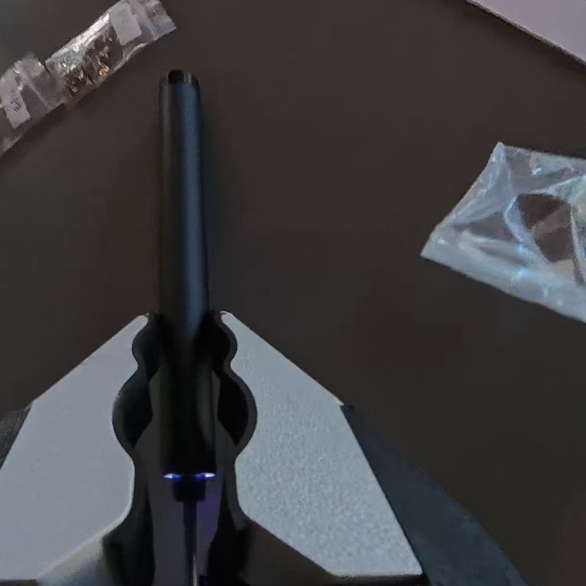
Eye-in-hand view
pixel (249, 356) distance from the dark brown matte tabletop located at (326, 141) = 10.1 centimeters.
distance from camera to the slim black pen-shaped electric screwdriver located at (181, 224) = 15.4 centimeters.
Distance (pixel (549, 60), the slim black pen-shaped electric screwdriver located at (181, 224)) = 12.6 centimeters.
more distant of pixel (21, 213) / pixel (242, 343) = Pixel (21, 213).
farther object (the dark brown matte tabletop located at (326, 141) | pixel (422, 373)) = The dark brown matte tabletop located at (326, 141).
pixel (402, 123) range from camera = 17.9 centimeters.
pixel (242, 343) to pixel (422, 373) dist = 6.1 centimeters.
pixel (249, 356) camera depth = 11.0 centimeters.
